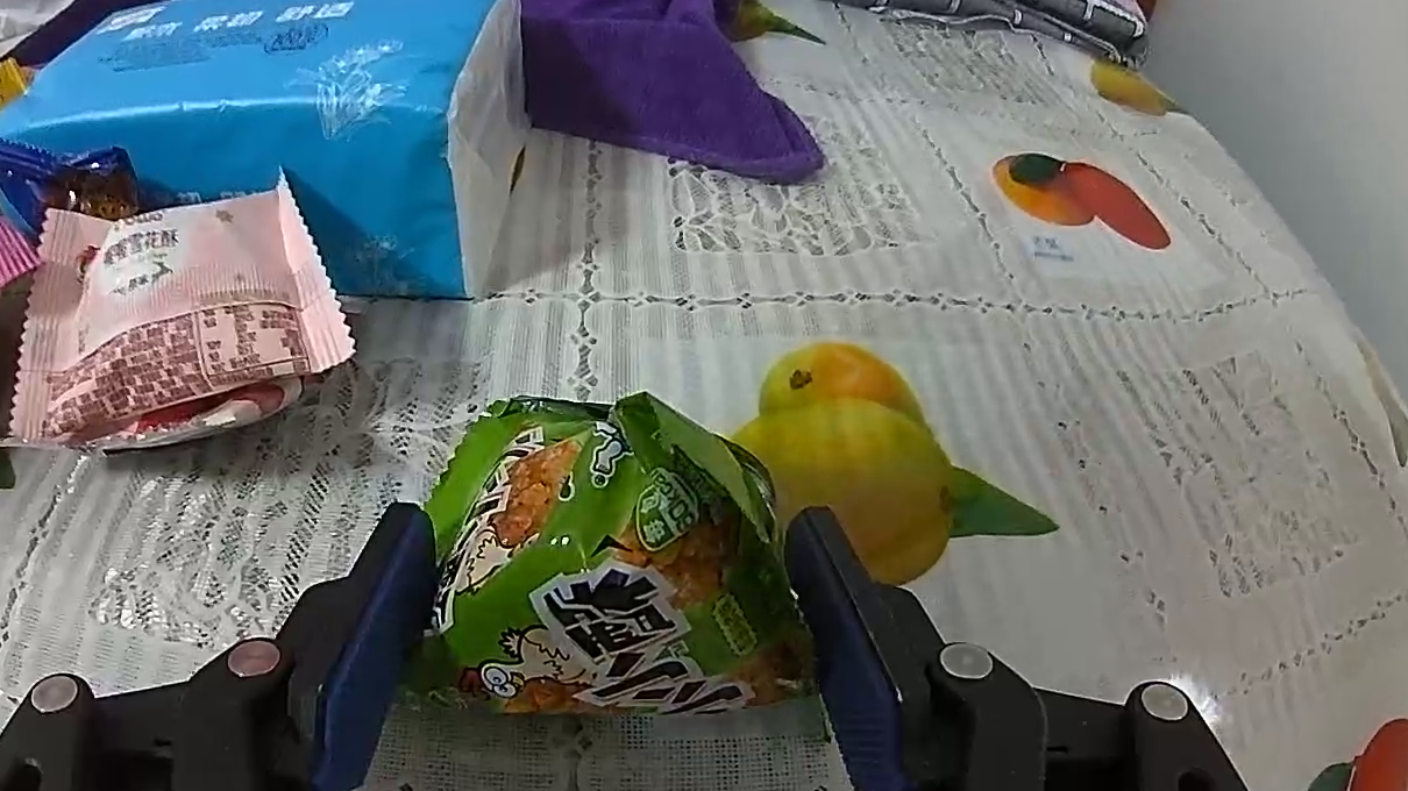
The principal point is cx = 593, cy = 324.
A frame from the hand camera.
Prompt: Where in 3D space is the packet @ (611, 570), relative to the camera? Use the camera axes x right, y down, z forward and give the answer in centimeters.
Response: (0.0, 2.9, 8.6)

